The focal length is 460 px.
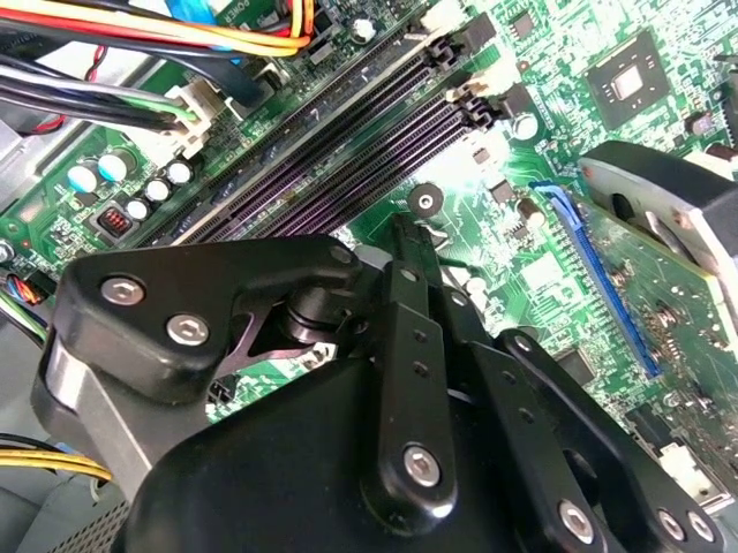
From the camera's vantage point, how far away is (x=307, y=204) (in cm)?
14.7

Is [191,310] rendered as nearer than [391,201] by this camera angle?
Yes

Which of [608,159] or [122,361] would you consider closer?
[122,361]

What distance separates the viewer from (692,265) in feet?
0.31

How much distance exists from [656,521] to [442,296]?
6.5cm

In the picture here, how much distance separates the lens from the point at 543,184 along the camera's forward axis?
0.464ft

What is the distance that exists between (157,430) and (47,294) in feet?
0.37

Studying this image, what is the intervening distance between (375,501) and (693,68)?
0.16 m

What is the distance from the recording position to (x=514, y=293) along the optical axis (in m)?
0.18

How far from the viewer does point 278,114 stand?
0.14 meters

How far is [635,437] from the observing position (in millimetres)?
208

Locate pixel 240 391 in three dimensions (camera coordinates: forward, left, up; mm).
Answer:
(186, 52, -48)

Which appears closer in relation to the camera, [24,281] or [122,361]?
[122,361]

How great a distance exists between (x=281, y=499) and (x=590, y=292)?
15.8cm

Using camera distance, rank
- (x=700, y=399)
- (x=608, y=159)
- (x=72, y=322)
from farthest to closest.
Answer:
(x=700, y=399), (x=608, y=159), (x=72, y=322)

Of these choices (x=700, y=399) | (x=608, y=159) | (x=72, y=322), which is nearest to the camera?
(x=72, y=322)

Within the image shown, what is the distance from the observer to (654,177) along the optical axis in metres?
0.10

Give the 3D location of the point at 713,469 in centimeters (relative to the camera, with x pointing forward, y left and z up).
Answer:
(19.2, -14.7, -8.3)

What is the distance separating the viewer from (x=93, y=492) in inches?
7.14

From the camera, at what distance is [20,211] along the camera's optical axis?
0.14 metres

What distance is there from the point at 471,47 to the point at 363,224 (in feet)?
0.21

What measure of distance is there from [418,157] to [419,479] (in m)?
0.10

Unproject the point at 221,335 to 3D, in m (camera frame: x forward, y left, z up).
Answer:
(0.076, 0.024, -0.010)
